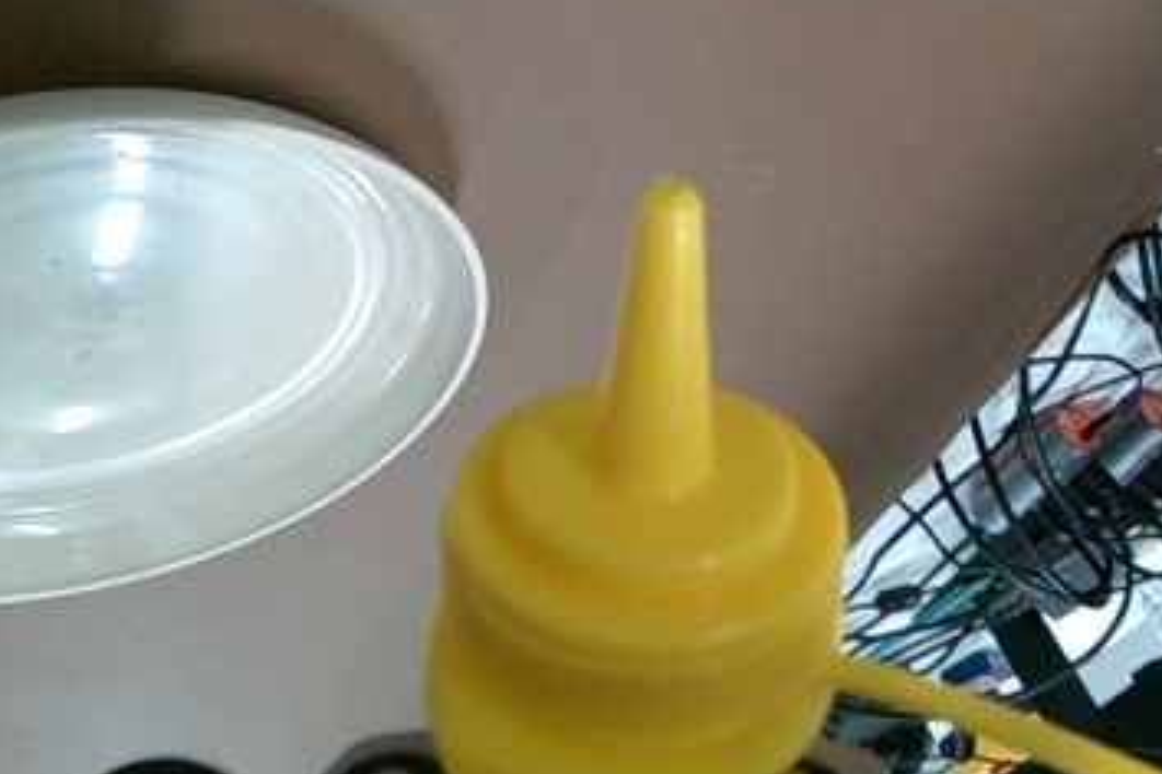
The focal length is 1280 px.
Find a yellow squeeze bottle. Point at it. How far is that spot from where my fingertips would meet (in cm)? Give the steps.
Where the fingertips would meet: at (647, 691), depth ≈ 16.4 cm
Yellow squeeze bottle: at (645, 526), depth ≈ 11.1 cm
Ahead = object depth − fingertip depth = 11.1 − 16.4 = -5.3 cm
Right of the fingertips ≈ 0.3 cm
Down from the fingertips ≈ -3.4 cm
Straight-line distance = √(ahead² + right² + down²) = √((-5.3)² + 0.3² + (-3.4)²) = 6.3 cm
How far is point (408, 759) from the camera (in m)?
0.124
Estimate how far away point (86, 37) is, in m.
0.269
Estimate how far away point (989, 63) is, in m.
0.429
